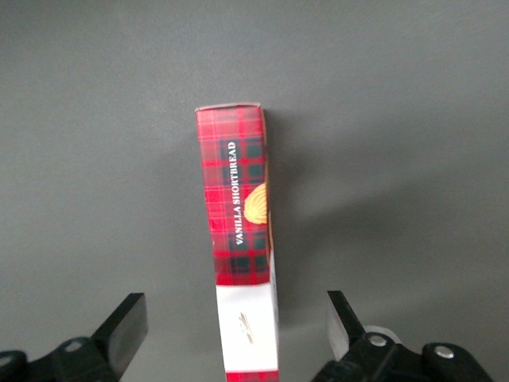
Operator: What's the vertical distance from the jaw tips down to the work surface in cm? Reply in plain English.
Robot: I'd estimate 14.7 centimeters.
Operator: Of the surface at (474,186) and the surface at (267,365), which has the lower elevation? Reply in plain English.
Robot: The surface at (474,186) is lower.
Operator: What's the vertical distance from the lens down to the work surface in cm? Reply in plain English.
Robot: The camera is at 29.3 centimeters.
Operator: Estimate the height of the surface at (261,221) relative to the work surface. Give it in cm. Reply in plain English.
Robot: Its height is 10.0 centimeters.
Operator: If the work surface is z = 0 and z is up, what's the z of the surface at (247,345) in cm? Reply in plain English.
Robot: Its height is 9.9 centimeters.
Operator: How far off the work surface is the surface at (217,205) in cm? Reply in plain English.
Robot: It's 10.1 centimeters up.
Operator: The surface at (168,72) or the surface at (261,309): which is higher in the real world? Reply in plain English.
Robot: The surface at (261,309) is higher.
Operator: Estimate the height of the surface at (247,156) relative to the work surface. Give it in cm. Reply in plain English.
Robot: Its height is 10.1 centimeters.
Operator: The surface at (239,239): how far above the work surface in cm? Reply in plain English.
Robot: It's 10.1 centimeters up.
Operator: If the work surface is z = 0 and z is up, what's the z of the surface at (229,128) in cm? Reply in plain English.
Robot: It's 10.2 centimeters up.
